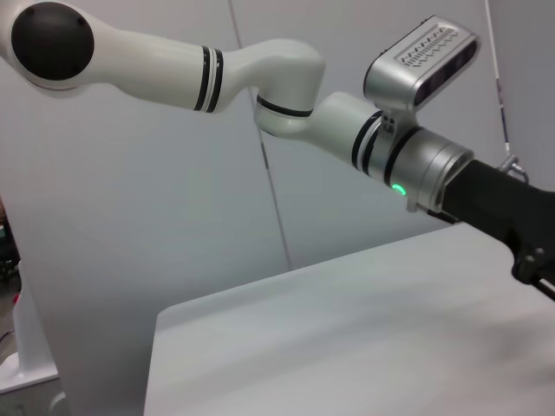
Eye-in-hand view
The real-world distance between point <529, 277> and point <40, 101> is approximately 757mm.
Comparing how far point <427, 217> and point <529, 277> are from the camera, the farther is point <427, 217>.
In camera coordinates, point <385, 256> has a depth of 911mm.
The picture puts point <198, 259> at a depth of 933mm.
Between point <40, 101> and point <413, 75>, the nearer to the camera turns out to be point <413, 75>.
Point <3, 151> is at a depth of 846mm.
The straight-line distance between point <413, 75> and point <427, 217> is 618mm.
